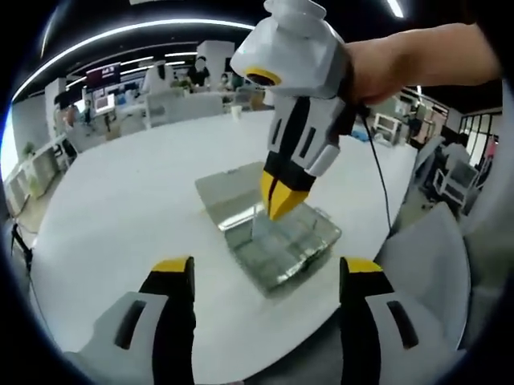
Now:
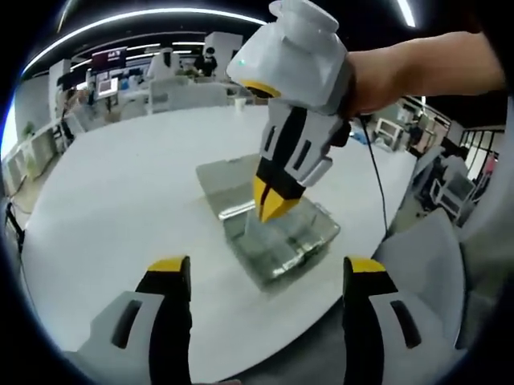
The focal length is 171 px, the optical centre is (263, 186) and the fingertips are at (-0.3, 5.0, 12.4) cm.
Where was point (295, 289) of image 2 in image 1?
[299, 294]
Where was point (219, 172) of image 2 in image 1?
[218, 184]
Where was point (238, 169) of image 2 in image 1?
[236, 179]
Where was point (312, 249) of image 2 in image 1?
[313, 253]
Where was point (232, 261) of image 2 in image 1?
[235, 270]
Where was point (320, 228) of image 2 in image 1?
[322, 232]
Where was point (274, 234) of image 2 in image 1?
[275, 242]
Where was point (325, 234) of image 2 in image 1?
[327, 238]
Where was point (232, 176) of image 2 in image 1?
[231, 186]
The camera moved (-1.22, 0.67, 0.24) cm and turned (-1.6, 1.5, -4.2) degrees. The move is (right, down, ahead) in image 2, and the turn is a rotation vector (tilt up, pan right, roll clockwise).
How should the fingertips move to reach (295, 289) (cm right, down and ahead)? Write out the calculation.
Same point in image 1: (299, 294)
Lens distortion: too large to triangulate
Estimated depth ≈ 21.7 cm
Right of the camera ≈ 4.6 cm
Down from the camera ≈ 15.2 cm
Offset = (right, down, depth) - fingertips = (4.6, 15.2, 21.7) - (-0.3, 5.0, 12.4) = (4.9, 10.2, 9.3) cm
Would the fingertips close on that exact spot? no
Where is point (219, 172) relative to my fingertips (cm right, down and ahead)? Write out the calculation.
Same point in image 1: (218, 184)
Lens distortion: small
Without the rotation = (218, 184) rotated by (1.6, -1.5, 4.2) degrees = (214, 176)
Shift in x = 214 - 219 = -5 px, too small to triangulate
Estimated depth ≈ 31.7 cm
Right of the camera ≈ -8.4 cm
Down from the camera ≈ -2.6 cm
Offset = (right, down, depth) - fingertips = (-8.4, -2.6, 31.7) - (-0.3, 5.0, 12.4) = (-8.1, -7.6, 19.3) cm
Would the fingertips close on that exact spot? no
